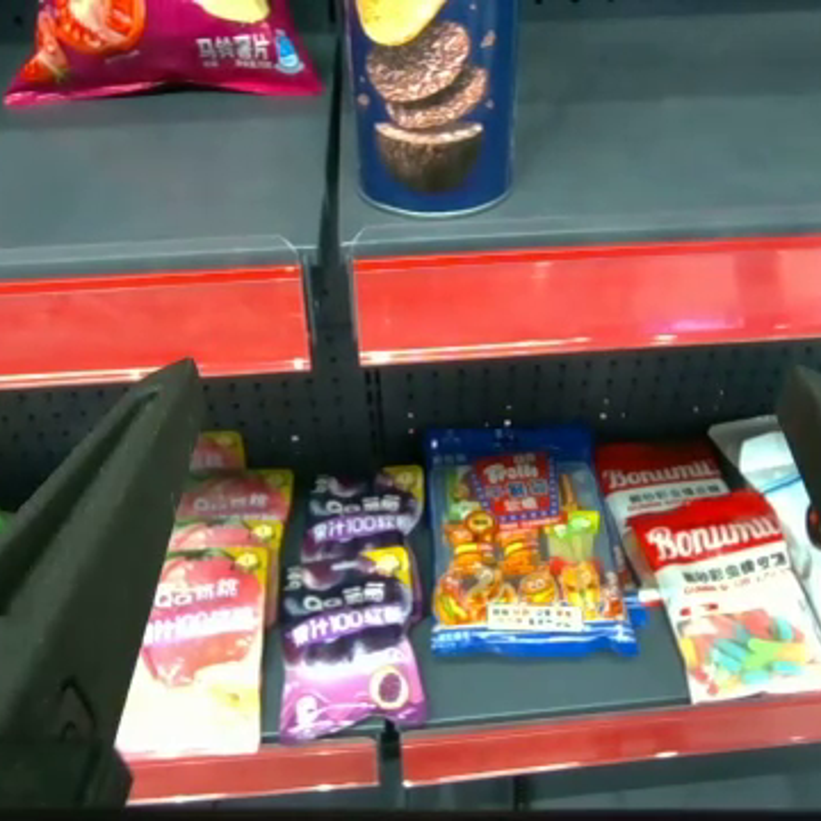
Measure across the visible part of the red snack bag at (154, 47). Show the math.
Actual size ≈ 14.0 cm
Endpoints: (36, 52), (300, 43)
Size in the image = √((300 - 36)² + (52 - 43)²) = 264 px
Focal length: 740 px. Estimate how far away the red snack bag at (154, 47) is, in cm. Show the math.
Depth = focal length · actual size / size in the image = 740 · 14.0 / 264 = 39.2 cm
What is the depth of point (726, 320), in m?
0.29
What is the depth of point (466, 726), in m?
0.56
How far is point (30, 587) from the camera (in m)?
0.08
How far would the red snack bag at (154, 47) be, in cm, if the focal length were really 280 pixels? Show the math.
Depth = focal length · actual size / size in the image = 280 · 14.0 / 264 = 14.8 cm
